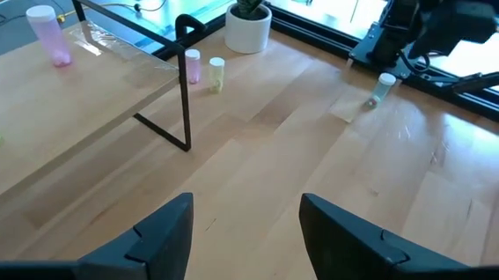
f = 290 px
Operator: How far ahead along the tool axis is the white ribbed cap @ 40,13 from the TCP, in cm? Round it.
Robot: 24
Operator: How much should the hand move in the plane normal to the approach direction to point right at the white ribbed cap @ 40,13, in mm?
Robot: left by 203, then up by 101
